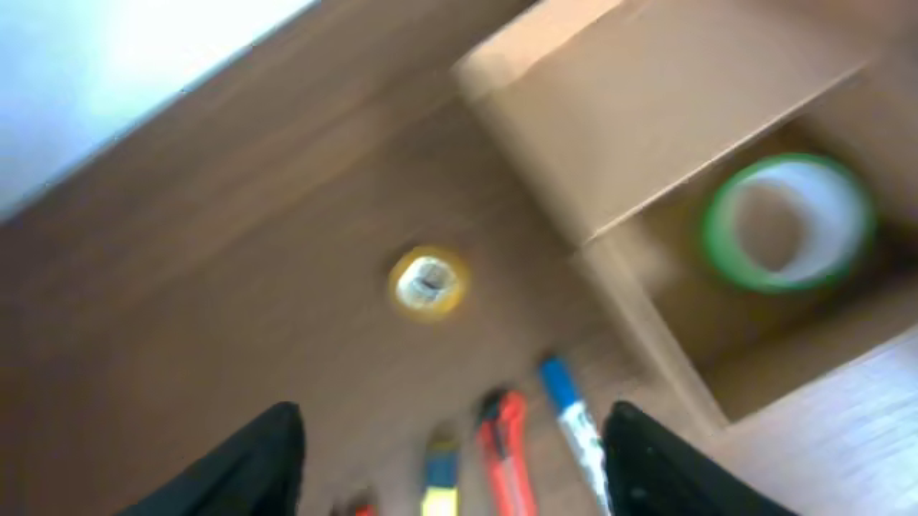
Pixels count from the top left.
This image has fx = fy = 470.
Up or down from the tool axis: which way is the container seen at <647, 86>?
Up
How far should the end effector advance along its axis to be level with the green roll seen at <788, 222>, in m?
About 0.259 metres
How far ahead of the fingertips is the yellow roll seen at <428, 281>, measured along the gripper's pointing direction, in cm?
About 26.6 centimetres
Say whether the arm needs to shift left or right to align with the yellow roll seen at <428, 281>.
Left
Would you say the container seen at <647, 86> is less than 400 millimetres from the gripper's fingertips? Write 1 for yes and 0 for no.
1
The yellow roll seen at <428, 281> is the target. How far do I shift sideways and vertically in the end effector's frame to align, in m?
Left: 0.026 metres and down: 0.113 metres
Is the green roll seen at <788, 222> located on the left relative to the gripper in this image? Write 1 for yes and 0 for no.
0
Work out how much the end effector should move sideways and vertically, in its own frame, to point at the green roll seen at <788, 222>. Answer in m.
Right: 0.251 metres and down: 0.058 metres
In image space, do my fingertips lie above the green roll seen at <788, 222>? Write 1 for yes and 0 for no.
0
